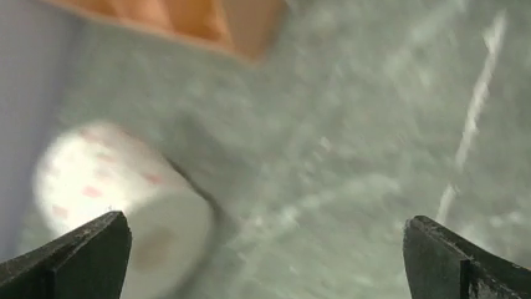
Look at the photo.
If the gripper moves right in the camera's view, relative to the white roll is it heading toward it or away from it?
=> Away from it.
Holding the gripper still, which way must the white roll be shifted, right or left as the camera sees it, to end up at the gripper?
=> Right.
